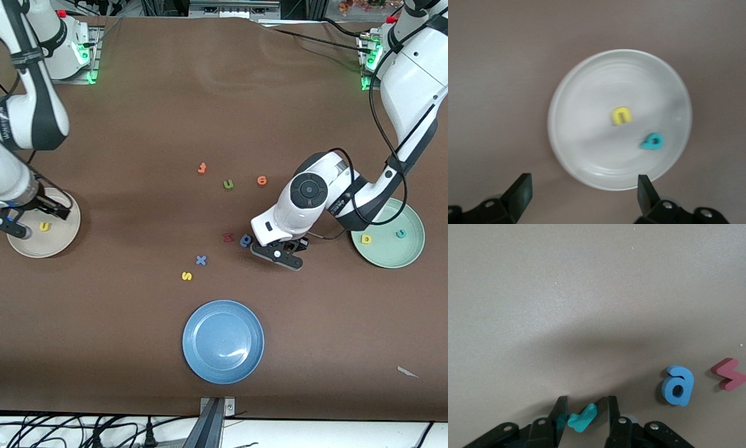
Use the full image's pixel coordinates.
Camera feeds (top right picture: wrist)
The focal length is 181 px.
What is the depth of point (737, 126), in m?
0.295
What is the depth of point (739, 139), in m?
0.300
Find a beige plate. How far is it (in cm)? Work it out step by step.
Pixel: (583, 154)
Opposite edges: (547, 120), (691, 120)
Span in the image = 691 − 547 = 144 px
Physical span ≈ 20.1 cm
Distance = focal length × physical span / span in the image = 181 × 20.1 / 144 = 25.3 cm
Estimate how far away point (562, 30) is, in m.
0.241
